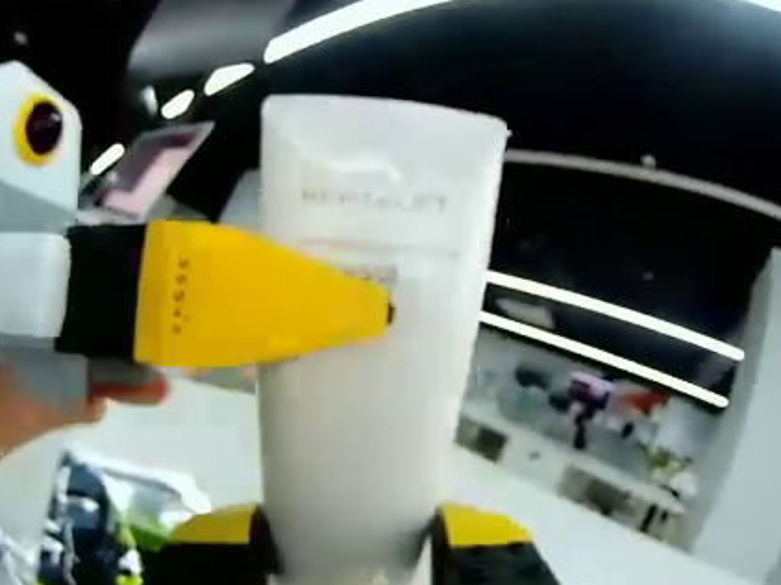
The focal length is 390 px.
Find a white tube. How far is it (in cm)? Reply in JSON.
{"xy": [382, 187], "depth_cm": 7.1}
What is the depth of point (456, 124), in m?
0.072
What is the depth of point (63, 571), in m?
0.133
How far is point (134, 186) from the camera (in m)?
0.654
